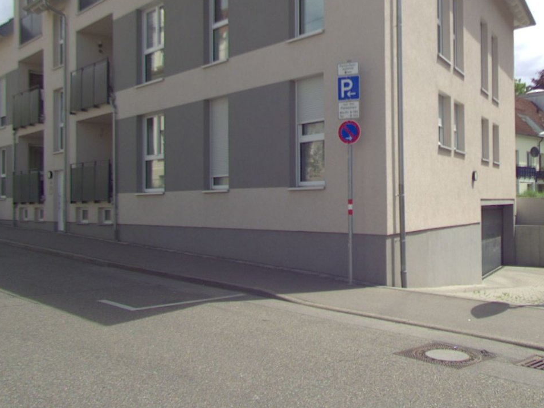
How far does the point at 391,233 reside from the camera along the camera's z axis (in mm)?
9503

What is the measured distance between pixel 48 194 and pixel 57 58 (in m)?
4.66

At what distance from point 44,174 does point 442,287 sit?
1858cm

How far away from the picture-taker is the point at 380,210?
9.57 m

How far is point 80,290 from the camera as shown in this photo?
10451 mm

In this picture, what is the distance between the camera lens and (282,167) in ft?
38.1

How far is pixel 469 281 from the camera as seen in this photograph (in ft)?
46.3

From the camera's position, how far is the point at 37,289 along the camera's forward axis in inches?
417

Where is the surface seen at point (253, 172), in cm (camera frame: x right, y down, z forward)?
(-37, -64, 1243)

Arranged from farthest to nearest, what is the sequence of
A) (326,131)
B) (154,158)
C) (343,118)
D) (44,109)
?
1. (44,109)
2. (154,158)
3. (326,131)
4. (343,118)

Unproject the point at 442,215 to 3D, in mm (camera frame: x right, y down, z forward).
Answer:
(3756, 252, 12149)

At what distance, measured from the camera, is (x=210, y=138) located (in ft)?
45.8

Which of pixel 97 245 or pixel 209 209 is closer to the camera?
pixel 209 209

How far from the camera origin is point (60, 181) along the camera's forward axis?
2145 cm

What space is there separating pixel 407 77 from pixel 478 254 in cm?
675

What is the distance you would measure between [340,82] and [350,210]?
217cm

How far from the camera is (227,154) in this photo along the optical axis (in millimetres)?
13492

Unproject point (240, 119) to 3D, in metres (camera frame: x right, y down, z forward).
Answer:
(-0.67, -1.82, 12.76)

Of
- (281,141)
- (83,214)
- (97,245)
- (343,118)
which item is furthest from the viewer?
(83,214)

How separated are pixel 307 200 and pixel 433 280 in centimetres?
320

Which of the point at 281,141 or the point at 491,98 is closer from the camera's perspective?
the point at 281,141

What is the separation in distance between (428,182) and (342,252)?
2.57 metres

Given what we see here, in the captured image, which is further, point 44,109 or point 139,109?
point 44,109
